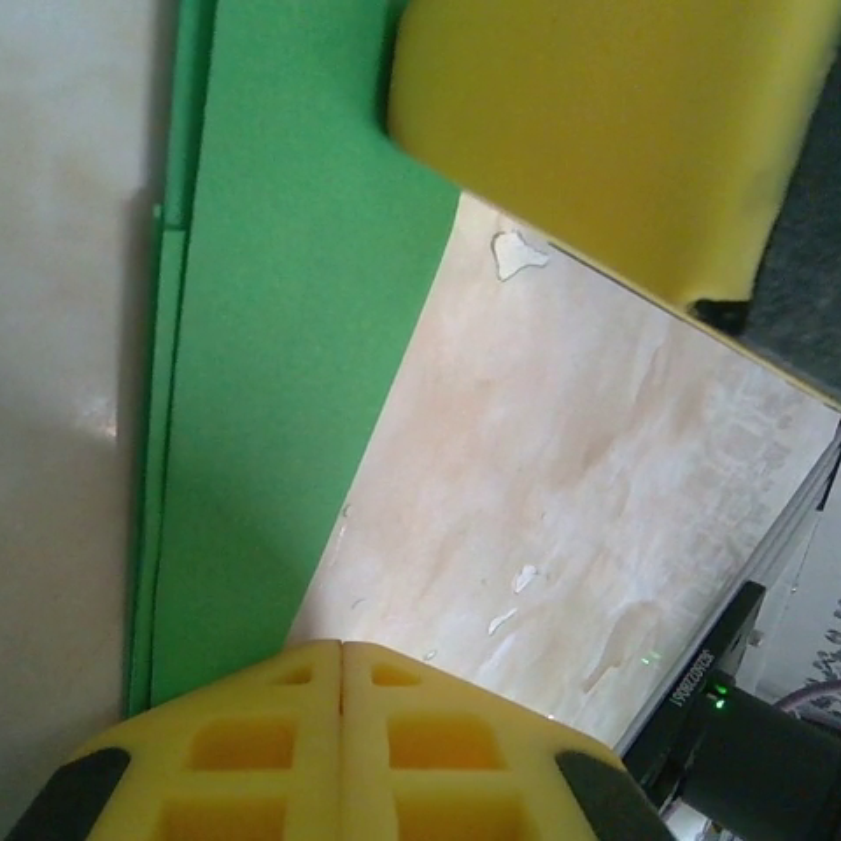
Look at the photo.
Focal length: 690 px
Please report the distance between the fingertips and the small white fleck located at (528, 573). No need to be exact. 6 cm
